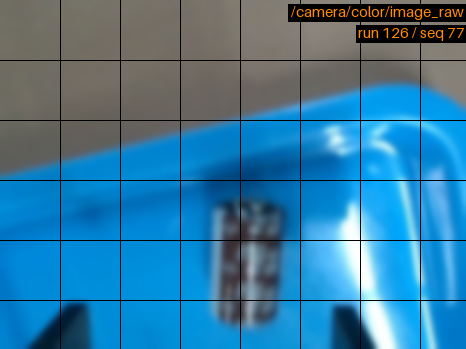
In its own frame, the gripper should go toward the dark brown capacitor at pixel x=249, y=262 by 0.01 meters to the right and 0.02 meters up.
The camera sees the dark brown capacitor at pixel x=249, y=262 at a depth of 0.17 meters.
